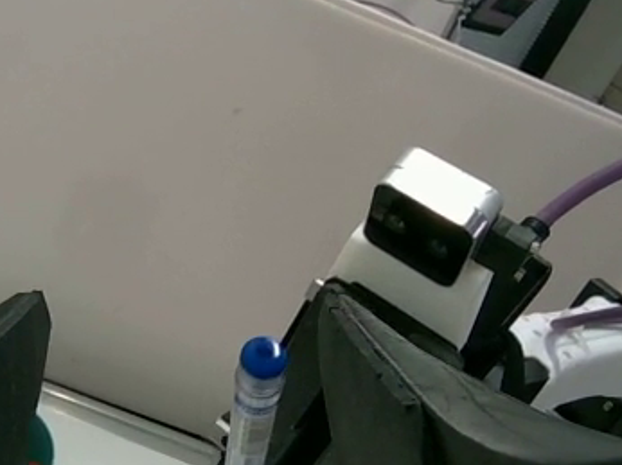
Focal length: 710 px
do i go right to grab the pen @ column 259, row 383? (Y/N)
Y
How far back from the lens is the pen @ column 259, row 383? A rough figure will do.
0.13 m or so.
